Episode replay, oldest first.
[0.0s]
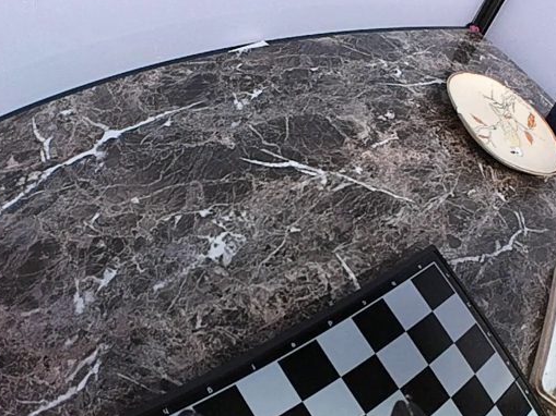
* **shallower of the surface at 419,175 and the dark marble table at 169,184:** dark marble table at 169,184
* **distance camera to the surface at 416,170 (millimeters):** 378
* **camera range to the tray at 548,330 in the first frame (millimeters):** 283
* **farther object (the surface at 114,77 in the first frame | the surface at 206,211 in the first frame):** surface at 114,77 in the first frame
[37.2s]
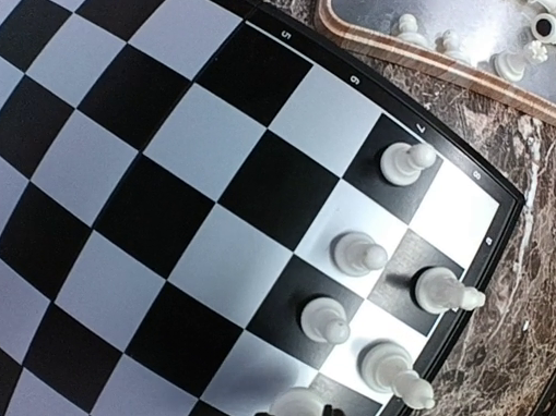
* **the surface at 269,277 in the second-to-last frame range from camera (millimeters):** 284
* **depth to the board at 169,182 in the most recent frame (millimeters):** 125
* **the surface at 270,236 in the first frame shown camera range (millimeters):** 304
